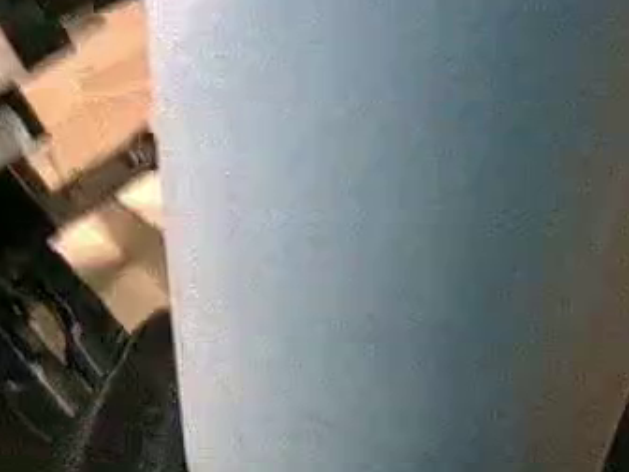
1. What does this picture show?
A smooth, pale blue-grey surface fills most of the blurry view, with dark shapes and tan, sunlit patches to its left.
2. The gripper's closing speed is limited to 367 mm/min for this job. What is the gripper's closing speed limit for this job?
The closing speed limit is 367 mm/min.
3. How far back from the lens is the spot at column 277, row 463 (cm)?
The spot at column 277, row 463 sits about 6 centimetres away.
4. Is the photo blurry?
Yes, the photo is blurry.
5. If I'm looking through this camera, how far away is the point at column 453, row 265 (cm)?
Around 5 centimetres.
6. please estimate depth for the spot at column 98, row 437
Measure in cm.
7 centimetres or so.
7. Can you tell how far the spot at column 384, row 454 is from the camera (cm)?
About 6 centimetres.
